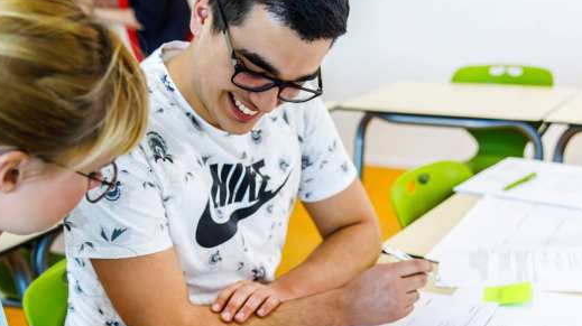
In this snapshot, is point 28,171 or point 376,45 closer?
point 28,171

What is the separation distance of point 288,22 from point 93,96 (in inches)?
16.6

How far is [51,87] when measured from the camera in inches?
27.5

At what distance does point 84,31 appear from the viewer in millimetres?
732

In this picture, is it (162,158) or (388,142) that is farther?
(388,142)

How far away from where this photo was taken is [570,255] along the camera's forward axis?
137 cm

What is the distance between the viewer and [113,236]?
107 centimetres

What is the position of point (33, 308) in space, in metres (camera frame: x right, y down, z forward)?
(-0.42, 0.24, 1.15)

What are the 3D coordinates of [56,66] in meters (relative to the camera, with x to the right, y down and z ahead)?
(-0.23, -0.09, 0.70)

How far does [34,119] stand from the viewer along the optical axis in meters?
0.70

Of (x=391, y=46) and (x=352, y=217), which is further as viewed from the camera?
(x=391, y=46)

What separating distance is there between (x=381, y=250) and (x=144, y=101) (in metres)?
0.78

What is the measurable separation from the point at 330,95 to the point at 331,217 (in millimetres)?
3202

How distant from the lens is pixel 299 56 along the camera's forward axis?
3.61 ft

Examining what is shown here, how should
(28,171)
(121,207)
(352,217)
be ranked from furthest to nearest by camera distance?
(352,217)
(121,207)
(28,171)

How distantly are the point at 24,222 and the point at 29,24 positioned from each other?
213 mm

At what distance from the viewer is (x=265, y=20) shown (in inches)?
42.6

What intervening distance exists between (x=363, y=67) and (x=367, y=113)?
1563mm

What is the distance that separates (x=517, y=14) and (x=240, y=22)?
322cm

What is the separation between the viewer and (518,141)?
2937mm

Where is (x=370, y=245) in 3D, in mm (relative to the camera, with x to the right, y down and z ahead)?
(161, 168, 1439)

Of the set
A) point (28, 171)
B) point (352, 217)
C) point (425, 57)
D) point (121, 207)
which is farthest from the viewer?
point (425, 57)

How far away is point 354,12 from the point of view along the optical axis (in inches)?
173
